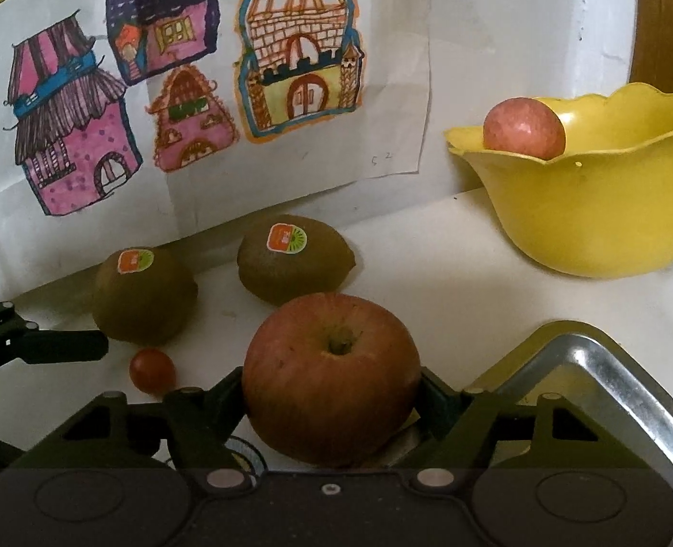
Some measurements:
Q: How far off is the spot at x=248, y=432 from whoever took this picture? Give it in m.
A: 0.153 m
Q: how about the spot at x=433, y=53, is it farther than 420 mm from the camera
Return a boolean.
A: false
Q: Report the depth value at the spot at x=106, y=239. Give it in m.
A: 0.185 m
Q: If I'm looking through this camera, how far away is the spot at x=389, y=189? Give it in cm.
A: 27.6 cm
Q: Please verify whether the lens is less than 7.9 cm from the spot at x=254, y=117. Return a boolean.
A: false
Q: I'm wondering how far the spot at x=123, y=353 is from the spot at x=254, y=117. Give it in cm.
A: 16.0 cm
